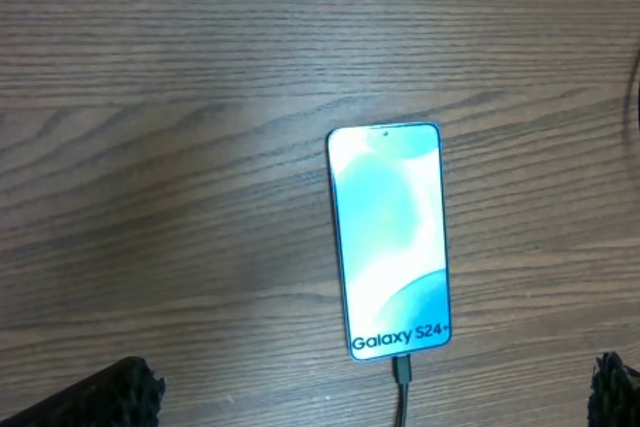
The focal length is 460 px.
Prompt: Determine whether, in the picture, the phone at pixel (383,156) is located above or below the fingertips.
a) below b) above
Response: b

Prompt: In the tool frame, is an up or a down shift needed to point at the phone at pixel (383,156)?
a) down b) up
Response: a

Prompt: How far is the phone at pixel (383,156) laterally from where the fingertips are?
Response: 0.1 inches to the right

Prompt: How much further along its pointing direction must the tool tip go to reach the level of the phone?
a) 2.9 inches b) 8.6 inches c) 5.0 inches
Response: b

